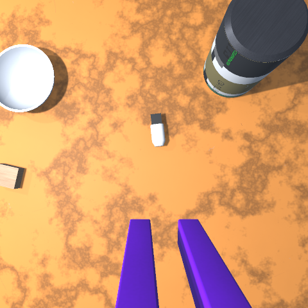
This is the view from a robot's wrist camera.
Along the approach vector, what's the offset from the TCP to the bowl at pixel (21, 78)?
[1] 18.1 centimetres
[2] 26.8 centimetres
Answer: 2
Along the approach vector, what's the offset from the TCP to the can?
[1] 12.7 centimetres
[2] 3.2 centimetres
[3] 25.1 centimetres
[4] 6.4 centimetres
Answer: 1
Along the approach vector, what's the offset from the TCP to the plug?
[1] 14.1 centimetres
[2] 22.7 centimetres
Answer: 2
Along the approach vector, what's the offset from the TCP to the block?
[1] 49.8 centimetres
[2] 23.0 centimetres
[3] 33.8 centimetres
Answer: 2
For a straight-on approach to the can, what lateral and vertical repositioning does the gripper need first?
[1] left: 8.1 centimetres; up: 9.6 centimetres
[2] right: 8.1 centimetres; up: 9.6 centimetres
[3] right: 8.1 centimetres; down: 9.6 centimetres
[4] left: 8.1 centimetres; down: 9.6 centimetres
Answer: 2
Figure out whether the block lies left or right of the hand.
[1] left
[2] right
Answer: 1
